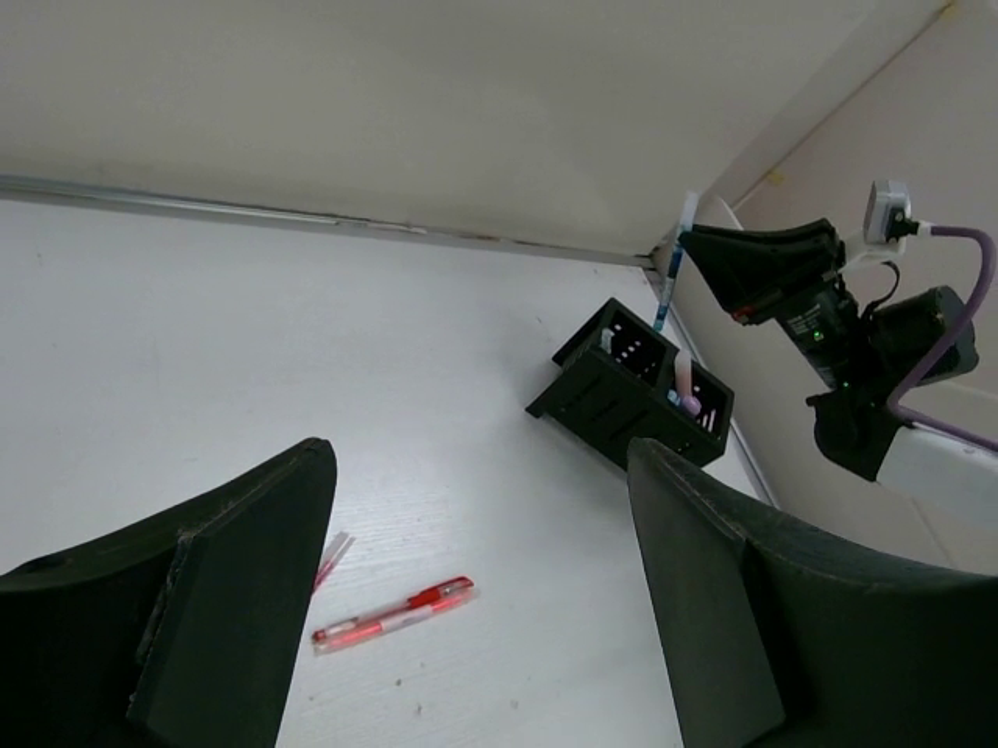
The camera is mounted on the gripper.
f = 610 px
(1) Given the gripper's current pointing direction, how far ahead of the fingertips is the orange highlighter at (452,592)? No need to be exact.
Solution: approx. 12 cm
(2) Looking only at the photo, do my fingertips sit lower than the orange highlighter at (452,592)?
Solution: no
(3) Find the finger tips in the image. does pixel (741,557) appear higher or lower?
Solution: lower
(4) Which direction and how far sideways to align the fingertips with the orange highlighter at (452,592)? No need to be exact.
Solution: left 4 cm
